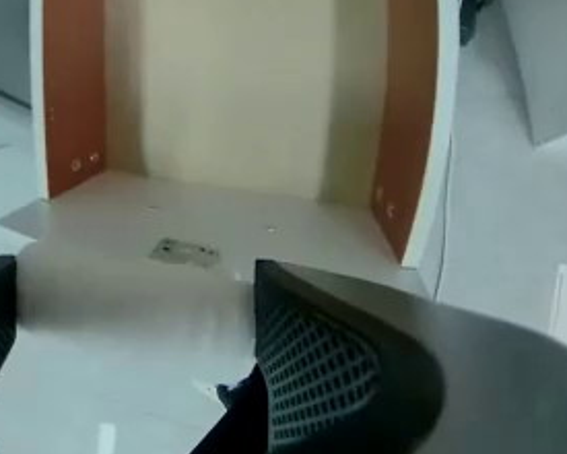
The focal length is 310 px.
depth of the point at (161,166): 29.6 cm.
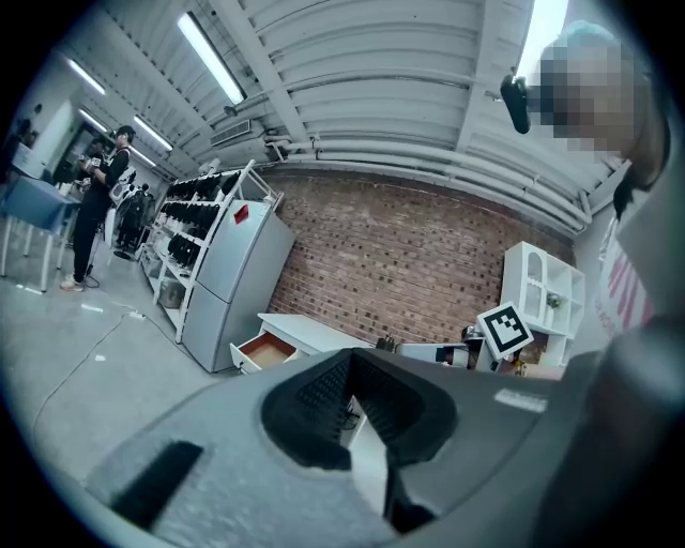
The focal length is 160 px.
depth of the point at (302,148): 165.4 cm.
